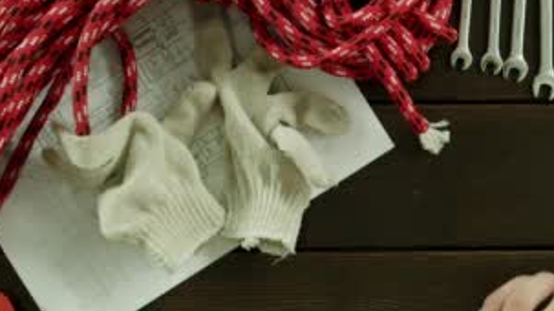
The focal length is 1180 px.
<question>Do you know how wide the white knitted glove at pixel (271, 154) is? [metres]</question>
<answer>0.087 m.</answer>
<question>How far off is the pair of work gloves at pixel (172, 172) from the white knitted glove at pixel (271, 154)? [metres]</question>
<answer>0.073 m.</answer>
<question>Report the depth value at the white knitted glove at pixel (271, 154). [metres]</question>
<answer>0.857 m.</answer>
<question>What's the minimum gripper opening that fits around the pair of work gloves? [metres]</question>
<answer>0.190 m.</answer>
